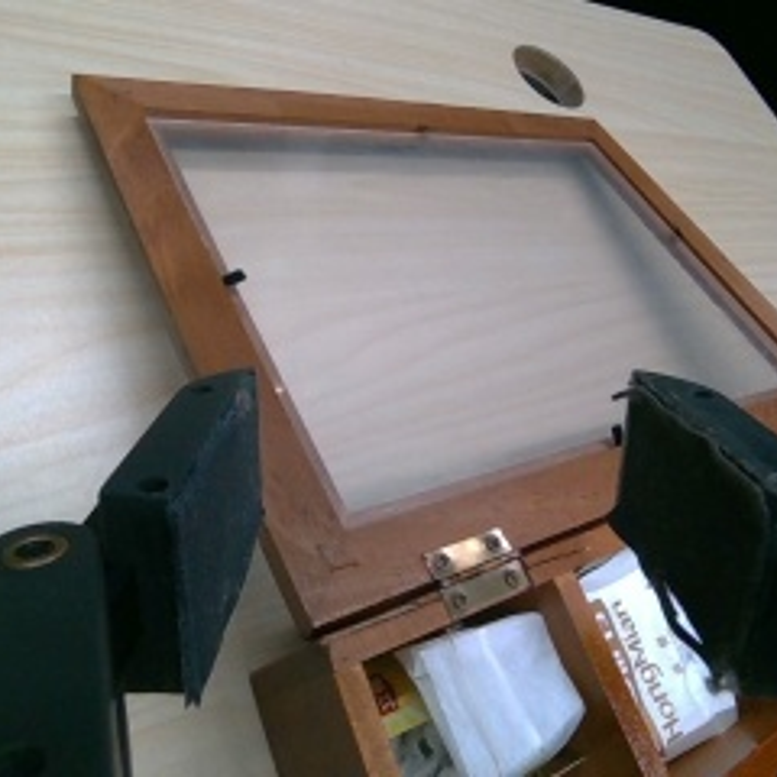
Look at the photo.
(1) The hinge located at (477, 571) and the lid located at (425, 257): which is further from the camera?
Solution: lid
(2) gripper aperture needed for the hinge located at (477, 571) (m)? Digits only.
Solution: 0.014
